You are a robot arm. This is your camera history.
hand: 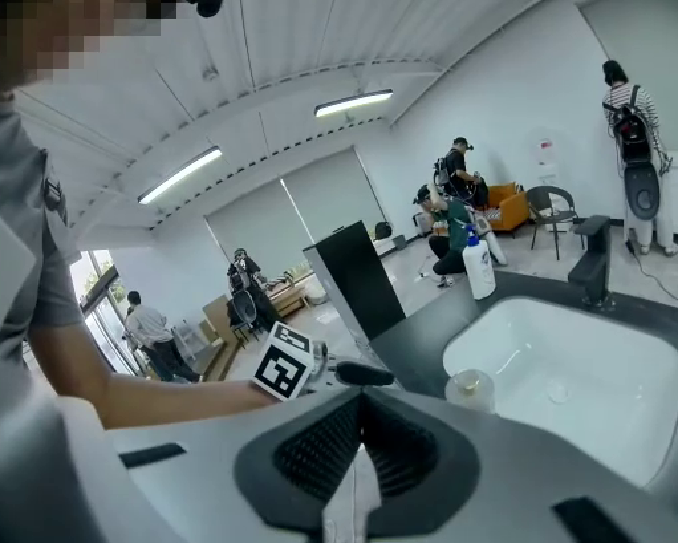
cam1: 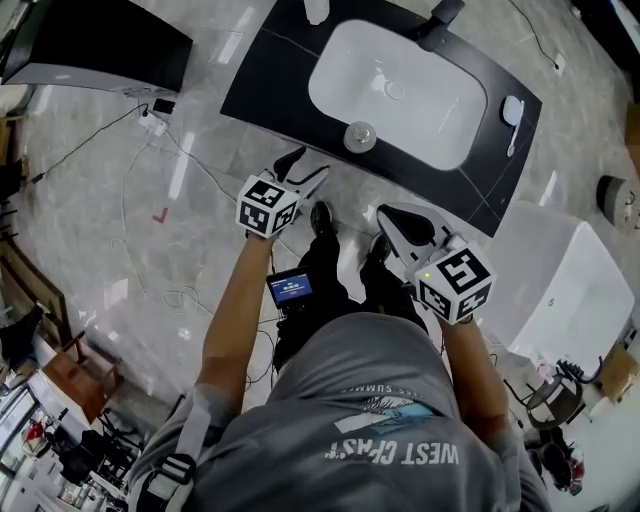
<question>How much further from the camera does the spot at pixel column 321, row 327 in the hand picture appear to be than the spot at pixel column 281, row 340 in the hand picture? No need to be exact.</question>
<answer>approx. 2.4 meters</answer>
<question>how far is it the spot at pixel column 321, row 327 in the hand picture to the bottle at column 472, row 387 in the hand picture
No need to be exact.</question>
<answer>approx. 2.5 meters</answer>
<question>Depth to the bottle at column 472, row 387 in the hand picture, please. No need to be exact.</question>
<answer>approx. 0.2 meters</answer>
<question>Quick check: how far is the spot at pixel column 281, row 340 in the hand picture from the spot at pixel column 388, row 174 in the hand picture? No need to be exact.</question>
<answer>approx. 4.6 meters</answer>
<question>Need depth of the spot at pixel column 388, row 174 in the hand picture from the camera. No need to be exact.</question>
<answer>approx. 4.1 meters</answer>
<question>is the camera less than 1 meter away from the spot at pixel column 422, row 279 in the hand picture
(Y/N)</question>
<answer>N</answer>
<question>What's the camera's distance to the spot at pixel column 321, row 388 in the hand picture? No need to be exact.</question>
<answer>approx. 0.2 meters</answer>
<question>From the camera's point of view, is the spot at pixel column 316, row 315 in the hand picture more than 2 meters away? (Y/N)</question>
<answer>Y</answer>
